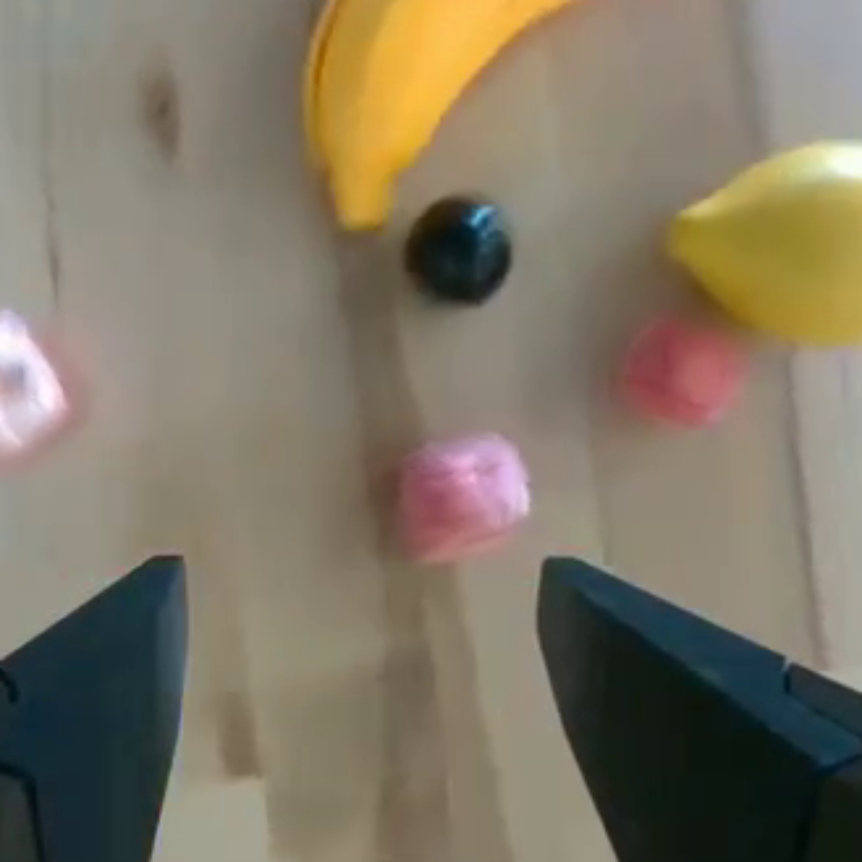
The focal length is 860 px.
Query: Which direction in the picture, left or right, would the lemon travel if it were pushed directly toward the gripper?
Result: left
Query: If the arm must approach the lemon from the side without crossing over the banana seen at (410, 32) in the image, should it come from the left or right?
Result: right
